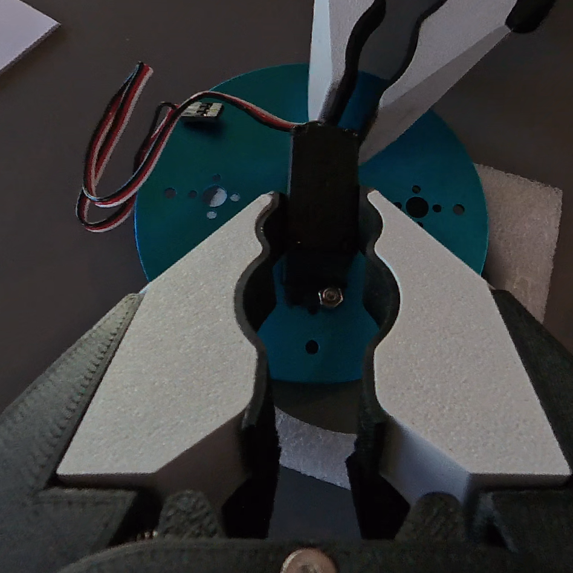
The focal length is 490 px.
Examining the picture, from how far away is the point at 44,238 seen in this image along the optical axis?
17.7cm

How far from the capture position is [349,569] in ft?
0.177

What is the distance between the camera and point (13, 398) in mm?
161

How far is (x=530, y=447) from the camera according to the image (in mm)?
67

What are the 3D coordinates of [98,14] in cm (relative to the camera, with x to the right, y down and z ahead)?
(-8.1, -12.1, 21.0)

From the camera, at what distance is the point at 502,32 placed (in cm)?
13.4

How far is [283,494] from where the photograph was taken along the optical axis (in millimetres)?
151

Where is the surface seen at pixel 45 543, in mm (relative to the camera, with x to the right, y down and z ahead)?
(-28, 29, 63)

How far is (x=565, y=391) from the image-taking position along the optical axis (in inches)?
2.87

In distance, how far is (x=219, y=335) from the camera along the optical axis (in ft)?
0.288

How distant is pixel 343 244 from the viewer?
129mm

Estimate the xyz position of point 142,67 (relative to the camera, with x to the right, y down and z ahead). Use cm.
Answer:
(-4.9, -7.7, 16.7)
